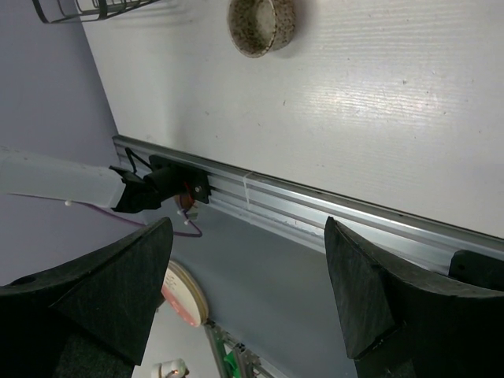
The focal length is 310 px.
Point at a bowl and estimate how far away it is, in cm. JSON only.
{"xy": [261, 24], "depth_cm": 35.4}
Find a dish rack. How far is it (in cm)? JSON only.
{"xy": [51, 11], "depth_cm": 66.1}
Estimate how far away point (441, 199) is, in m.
0.30
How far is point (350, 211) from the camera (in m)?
0.38
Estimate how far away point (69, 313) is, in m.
0.07
